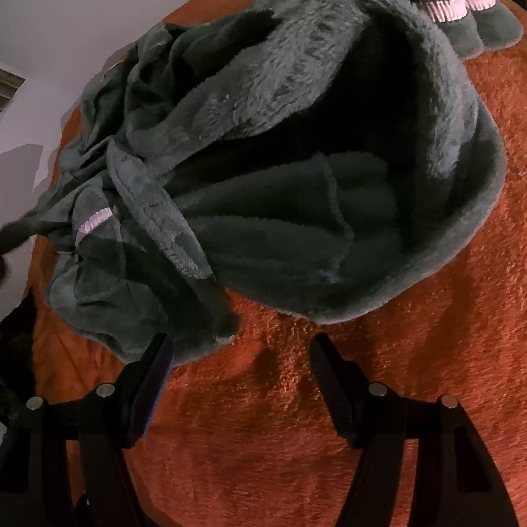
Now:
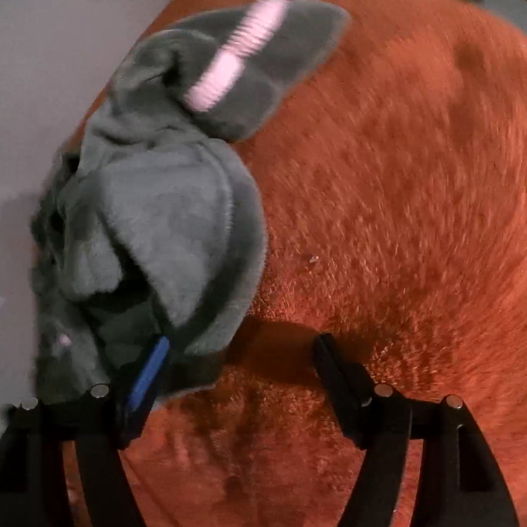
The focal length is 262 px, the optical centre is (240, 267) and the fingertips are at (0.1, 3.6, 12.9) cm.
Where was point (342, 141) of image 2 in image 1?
out of view
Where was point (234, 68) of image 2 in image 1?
[464, 12]
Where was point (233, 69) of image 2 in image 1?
[463, 12]
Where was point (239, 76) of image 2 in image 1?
[462, 19]
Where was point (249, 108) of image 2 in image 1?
[466, 43]
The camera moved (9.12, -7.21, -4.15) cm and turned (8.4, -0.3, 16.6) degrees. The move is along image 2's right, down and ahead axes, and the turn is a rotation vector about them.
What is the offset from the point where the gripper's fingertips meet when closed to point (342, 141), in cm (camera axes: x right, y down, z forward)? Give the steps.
Same point in image 1: out of view, so can't triangulate
Depth ≈ 11.1 cm
Right of the camera ≈ 5.0 cm
Down from the camera ≈ -6.2 cm
From the fingertips = (right, down, depth) - fingertips = (5.0, -6.2, 11.1) - (0.1, 3.6, 12.9) = (4.9, -9.8, -1.8) cm
Would closing now pinch that exact spot? no
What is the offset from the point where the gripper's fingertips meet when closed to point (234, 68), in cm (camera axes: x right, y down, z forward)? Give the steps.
Same point in image 1: (464, 12)
Lens distortion: too large to triangulate
Depth ≈ 11.6 cm
Right of the camera ≈ -0.3 cm
Down from the camera ≈ -11.2 cm
From the fingertips = (right, down, depth) - fingertips = (-0.3, -11.2, 11.6) - (0.1, 3.6, 12.9) = (-0.4, -14.8, -1.3) cm
Would closing now pinch that exact spot? no
